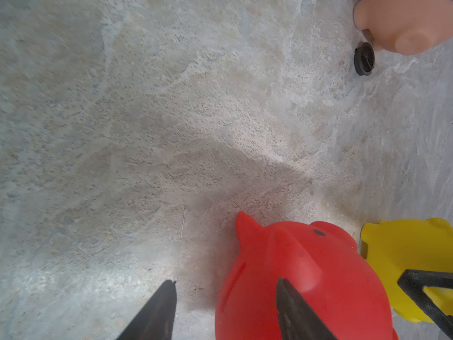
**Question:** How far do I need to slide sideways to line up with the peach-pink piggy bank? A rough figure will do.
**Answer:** right by 18 centimeters

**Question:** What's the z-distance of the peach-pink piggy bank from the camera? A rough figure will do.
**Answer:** ~19 centimeters

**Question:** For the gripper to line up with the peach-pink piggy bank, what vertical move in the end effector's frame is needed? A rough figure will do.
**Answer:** up by 13 centimeters

